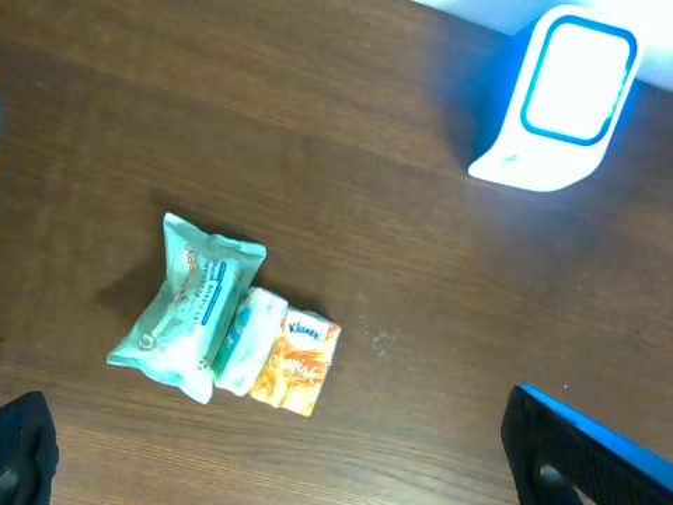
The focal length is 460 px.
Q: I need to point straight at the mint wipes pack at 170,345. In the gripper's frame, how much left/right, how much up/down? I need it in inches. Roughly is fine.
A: left 3 in and down 5 in
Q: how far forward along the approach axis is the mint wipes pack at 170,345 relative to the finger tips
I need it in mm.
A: 188 mm
